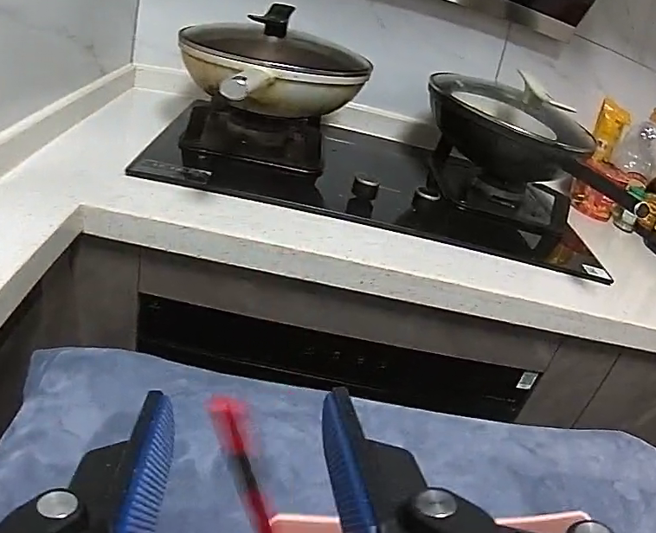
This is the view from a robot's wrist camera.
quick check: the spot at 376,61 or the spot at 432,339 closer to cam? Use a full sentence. The nearer to the camera, of the spot at 376,61 and the spot at 432,339, is the spot at 432,339.
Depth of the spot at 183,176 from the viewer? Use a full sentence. Relative to the camera, the spot at 183,176 sits at a depth of 706 mm.
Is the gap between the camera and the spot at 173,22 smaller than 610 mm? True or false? false
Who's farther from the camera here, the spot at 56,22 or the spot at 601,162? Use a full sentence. When the spot at 56,22 and the spot at 601,162 are compared by camera distance, the farther is the spot at 601,162.
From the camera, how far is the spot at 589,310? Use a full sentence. Looking through the camera, the spot at 589,310 is about 685 mm away.
